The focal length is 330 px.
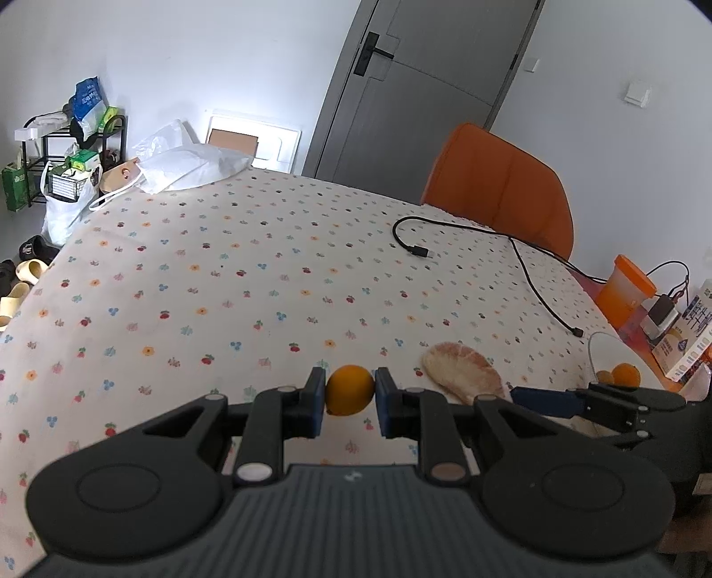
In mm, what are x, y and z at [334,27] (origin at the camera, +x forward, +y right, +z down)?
(1141, -80, -1231)

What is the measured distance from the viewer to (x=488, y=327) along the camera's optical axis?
0.301 metres

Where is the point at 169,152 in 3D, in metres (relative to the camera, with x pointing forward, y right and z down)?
(0.293, -0.197, -0.155)

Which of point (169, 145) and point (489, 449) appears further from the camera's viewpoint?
point (169, 145)

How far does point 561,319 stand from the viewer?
378mm

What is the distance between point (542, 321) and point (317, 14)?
5.088 feet

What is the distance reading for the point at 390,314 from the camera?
0.268 metres

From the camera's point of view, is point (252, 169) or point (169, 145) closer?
point (252, 169)

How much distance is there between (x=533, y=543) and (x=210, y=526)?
5.4cm

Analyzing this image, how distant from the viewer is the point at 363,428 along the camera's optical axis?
17.9 centimetres

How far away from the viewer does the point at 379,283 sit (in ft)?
0.967

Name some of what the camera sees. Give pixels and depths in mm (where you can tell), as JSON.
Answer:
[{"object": "orange-lidded cup", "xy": [627, 289], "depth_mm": 415}, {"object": "small orange fruit", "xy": [349, 390], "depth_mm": 133}, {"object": "carton", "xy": [694, 338]}, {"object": "orange chair", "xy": [502, 186], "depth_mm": 731}, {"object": "white bag", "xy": [186, 166], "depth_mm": 300}, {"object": "black USB cable", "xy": [525, 262]}]

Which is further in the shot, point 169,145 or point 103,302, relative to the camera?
point 169,145

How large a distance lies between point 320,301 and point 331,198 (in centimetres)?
20.4

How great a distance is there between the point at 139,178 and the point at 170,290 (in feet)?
0.546

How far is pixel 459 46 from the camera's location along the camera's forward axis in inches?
48.47

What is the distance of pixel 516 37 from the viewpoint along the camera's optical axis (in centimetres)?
118.0

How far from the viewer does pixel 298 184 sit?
41.5cm
